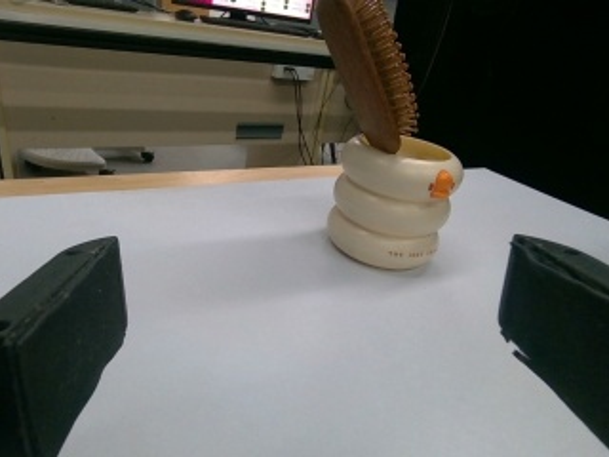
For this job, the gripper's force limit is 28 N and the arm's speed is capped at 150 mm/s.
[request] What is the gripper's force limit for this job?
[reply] The gripper's force limit is 28 N.
[request] What's the distance to the cup at (391, 216) from the camera position? Reply in plain English.
[reply] The range from the camera to the cup at (391, 216) is 33.8 cm.
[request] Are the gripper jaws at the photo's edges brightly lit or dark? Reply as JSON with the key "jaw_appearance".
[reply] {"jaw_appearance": "dark"}
[request] depth of point (229, 395)
Reply in plain English.
[reply] From the lens, point (229, 395) is about 21.5 cm away.
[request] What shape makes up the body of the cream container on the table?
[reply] Stacked rounded rings
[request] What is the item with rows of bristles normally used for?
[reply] Brushing hair
